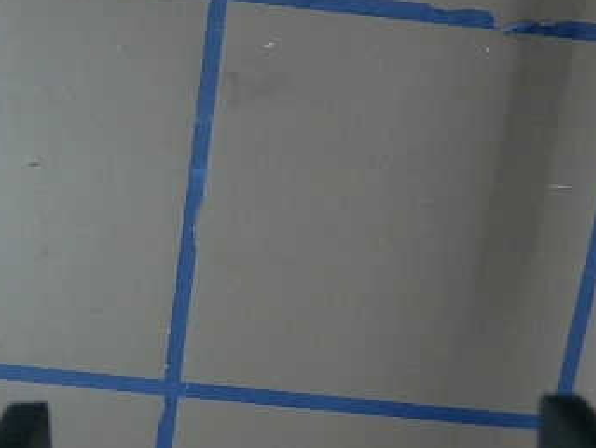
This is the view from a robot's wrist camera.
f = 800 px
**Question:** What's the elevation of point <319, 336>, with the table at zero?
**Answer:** roughly 0.000 metres

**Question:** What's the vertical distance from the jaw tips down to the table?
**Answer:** roughly 0.300 metres

